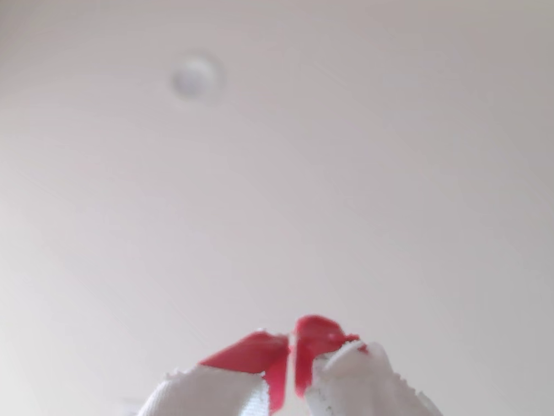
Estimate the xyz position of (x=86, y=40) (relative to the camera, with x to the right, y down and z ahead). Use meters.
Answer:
(-0.220, -0.197, 0.751)

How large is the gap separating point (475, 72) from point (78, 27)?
0.473 m

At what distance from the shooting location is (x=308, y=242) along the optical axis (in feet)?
2.372

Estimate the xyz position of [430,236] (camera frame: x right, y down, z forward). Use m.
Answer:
(0.168, 0.032, 0.729)

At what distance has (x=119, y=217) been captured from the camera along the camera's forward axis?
0.720 metres

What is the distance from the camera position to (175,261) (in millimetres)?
714

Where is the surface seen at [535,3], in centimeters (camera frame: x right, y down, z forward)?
(34.1, -26.4, 78.9)

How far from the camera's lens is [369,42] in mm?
767

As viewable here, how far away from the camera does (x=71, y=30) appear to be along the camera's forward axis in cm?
75.2

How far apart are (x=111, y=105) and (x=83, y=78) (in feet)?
0.161

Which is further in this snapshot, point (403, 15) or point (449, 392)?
point (403, 15)

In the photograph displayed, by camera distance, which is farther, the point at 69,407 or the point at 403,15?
the point at 403,15

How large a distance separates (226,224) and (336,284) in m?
0.133

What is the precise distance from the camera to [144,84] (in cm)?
74.6

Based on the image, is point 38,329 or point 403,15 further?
point 403,15

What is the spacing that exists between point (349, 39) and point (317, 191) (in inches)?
7.27

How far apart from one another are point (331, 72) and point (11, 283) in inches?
16.94

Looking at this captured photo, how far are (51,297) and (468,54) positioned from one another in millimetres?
556

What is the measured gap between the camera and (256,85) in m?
0.751

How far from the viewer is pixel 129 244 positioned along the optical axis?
0.715 meters

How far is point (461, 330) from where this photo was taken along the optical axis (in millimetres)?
711
